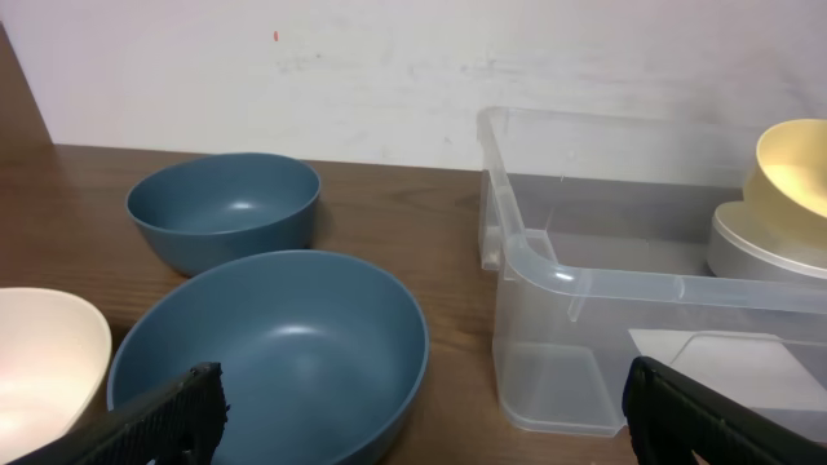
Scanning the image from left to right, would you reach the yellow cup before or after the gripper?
after
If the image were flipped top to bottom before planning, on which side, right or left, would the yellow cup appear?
right
